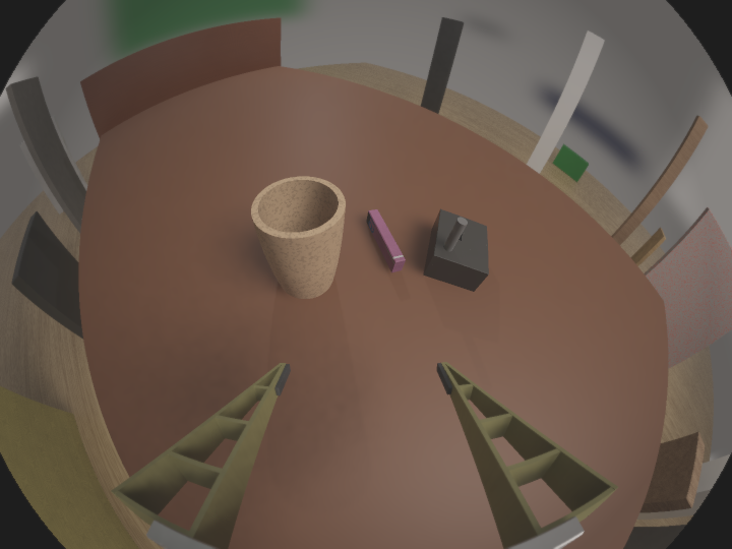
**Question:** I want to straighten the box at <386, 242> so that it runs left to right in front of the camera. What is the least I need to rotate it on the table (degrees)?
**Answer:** 70

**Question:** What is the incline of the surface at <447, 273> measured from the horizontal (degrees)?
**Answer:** 90

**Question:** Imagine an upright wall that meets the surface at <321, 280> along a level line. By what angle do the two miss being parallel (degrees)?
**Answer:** 6

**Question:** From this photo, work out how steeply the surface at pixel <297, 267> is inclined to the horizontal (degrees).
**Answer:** 87

